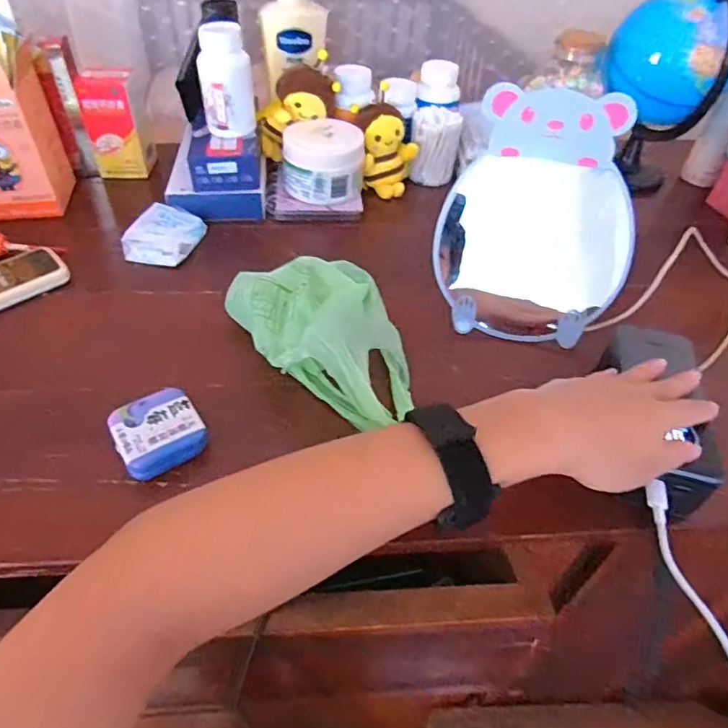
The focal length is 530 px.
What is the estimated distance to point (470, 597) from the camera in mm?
380

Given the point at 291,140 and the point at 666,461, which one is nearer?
the point at 666,461

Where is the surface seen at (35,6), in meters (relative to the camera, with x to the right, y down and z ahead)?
(-0.409, -0.445, 0.613)

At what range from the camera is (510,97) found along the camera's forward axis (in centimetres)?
41.2

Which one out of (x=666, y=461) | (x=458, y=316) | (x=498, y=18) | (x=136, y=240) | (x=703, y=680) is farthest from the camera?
(x=703, y=680)

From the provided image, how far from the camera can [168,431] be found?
36.1cm

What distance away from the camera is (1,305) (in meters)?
0.45

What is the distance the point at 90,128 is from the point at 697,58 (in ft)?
2.15

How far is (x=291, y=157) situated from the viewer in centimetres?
54.6

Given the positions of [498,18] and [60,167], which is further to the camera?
[498,18]

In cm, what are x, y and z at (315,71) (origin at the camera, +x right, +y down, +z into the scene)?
(-5.4, -32.5, 56.3)

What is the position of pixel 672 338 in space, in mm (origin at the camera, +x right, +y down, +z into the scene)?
(236, -22, 419)

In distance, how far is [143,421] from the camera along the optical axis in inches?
14.31

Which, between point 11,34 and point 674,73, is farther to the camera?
point 674,73

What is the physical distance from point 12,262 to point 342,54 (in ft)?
1.59

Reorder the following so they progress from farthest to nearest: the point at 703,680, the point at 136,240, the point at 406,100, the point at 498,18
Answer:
the point at 703,680, the point at 498,18, the point at 406,100, the point at 136,240

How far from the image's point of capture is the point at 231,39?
488 millimetres

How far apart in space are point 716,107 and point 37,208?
2.589 ft

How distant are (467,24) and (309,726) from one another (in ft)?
4.17

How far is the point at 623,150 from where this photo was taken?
0.66m

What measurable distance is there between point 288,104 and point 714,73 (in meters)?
0.43

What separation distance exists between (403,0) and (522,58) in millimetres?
192

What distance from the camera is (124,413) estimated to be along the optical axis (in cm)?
36.7
